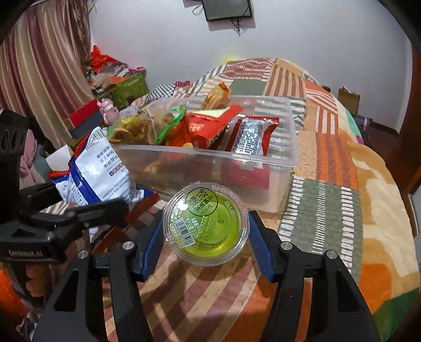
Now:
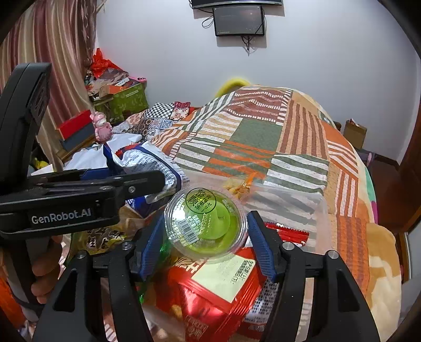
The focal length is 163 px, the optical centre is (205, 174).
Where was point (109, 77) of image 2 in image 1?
[108, 70]
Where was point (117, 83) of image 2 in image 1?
[118, 74]
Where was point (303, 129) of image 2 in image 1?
[285, 82]
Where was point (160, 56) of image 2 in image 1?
[156, 45]
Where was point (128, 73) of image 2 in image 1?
[127, 65]
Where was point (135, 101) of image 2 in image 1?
[137, 89]
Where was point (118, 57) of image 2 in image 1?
[116, 51]
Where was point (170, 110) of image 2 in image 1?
[172, 90]
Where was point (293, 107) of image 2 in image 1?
[277, 70]
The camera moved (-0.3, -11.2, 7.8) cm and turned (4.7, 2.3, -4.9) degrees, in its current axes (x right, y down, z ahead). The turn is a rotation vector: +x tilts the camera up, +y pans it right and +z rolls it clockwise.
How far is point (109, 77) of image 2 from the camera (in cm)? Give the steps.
Same point in image 1: (108, 70)
Lens distortion: too large to triangulate
Depth by eye ~ 139.7 cm
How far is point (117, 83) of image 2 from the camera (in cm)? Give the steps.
Same point in image 1: (118, 74)
Lens distortion: too large to triangulate
Depth by eye ~ 136.0 cm
